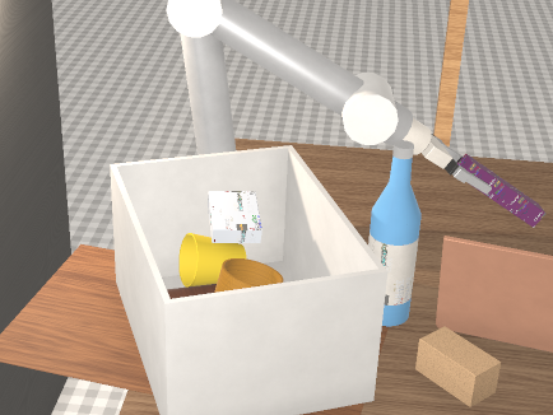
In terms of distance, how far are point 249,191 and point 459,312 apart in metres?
0.378

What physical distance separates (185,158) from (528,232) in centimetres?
68.7

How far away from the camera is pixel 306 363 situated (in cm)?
136.1

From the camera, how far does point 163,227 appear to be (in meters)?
1.648

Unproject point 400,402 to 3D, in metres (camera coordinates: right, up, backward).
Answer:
(0.178, -0.280, -1.434)

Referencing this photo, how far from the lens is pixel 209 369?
1.314 meters

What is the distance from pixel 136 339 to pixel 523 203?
75.3 centimetres

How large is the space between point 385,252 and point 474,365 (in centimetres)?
22.4

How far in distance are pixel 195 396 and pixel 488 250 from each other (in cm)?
46.7

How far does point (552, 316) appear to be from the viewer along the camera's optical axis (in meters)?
1.495

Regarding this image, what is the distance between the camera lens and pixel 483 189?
174.8 centimetres

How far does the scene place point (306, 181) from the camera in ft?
5.185

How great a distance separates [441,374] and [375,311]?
0.597ft

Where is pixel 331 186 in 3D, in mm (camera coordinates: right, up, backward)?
(111, 42, -2015)

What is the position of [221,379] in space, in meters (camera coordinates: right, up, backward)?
(-0.074, -0.229, -1.329)

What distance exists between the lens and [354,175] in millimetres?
2064

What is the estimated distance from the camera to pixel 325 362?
4.497 ft

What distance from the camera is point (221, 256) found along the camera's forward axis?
152.1cm
